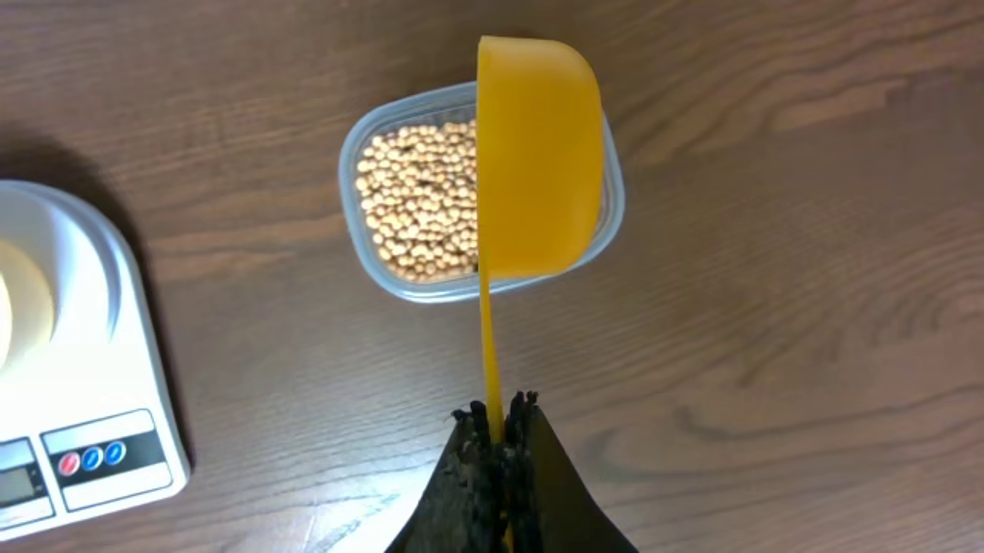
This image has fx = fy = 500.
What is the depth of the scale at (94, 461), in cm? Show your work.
True span ≈ 19.8 cm
Edge pixels: (94, 209), (94, 516)
Span in pixels = 516 − 209 = 307 px
Distance = focal length × true span / span in pixels = 500 × 19.8 / 307 = 32.2 cm
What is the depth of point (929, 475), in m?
0.384
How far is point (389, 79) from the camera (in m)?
0.357
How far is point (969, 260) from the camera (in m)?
0.391
